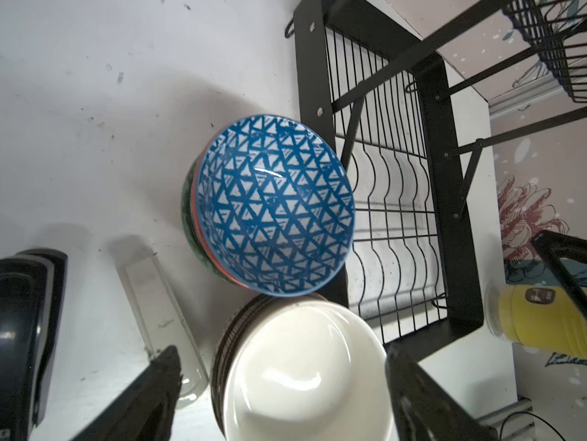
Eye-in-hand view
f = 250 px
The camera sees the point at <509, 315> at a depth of 20 in.
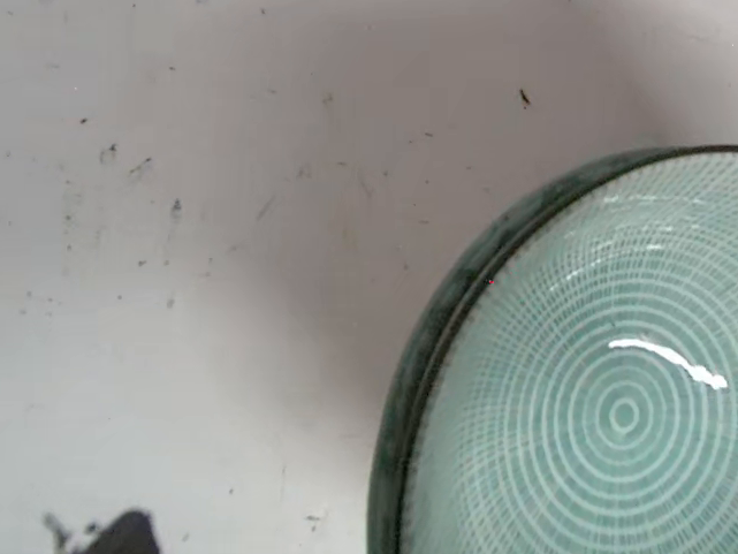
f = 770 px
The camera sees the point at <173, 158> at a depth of 7 in.
